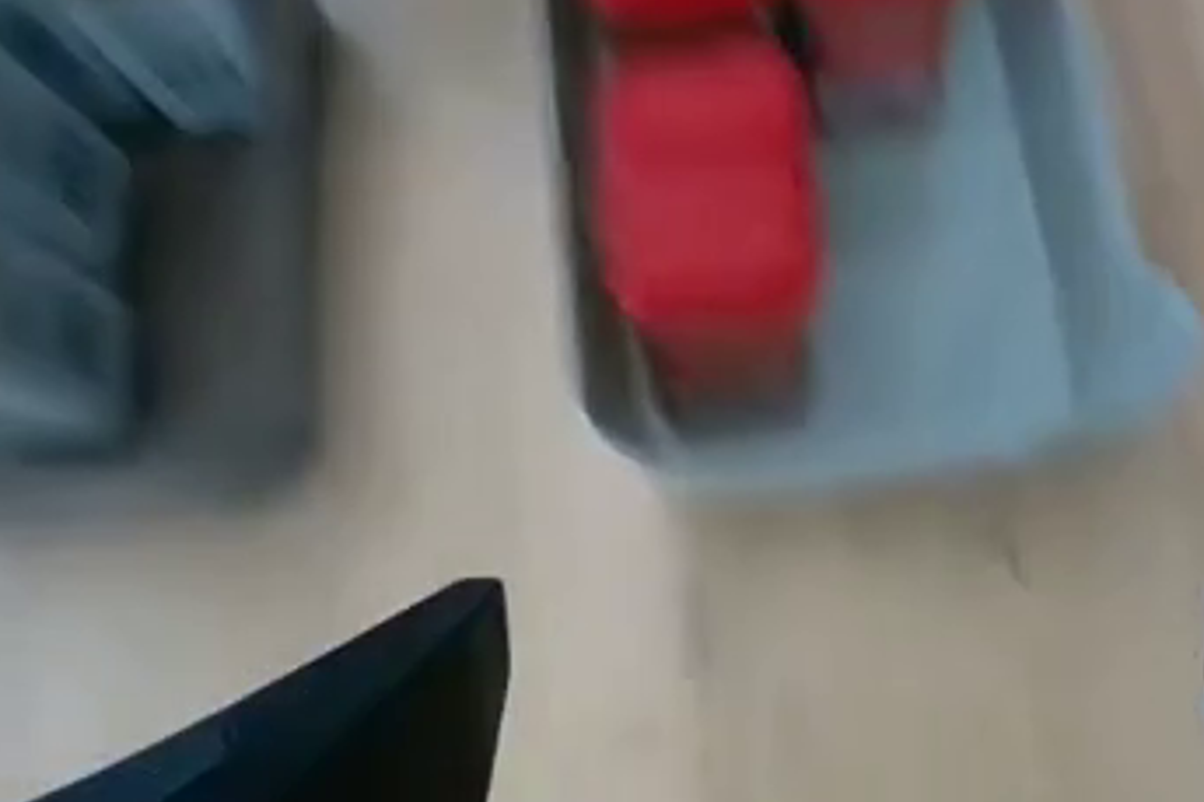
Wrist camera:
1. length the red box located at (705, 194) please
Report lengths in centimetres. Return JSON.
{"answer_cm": 8.3}
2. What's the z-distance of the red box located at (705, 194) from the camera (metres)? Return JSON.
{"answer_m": 0.249}
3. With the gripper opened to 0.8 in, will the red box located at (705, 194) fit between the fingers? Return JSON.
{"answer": false}
